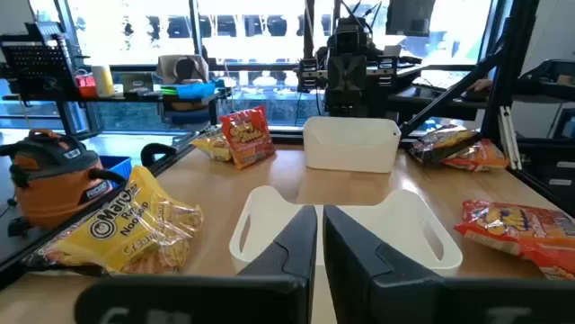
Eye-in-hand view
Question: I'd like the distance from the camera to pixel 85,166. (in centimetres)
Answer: The camera is 176.4 centimetres from pixel 85,166.

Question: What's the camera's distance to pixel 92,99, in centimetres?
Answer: 199.9 centimetres.

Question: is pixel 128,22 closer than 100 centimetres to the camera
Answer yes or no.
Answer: no

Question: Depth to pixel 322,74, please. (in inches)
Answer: Roughly 22.4 inches from the viewpoint.

